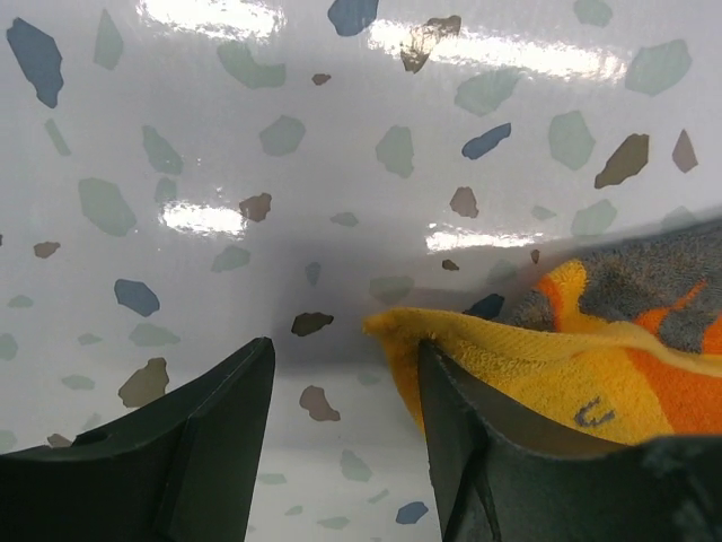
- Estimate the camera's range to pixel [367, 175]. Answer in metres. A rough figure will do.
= 0.14
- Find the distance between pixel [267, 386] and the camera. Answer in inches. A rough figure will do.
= 5
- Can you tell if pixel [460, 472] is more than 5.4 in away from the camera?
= no
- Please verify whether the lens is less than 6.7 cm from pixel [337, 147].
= no
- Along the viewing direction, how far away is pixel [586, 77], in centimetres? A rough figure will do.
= 13
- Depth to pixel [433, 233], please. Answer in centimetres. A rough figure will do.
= 15
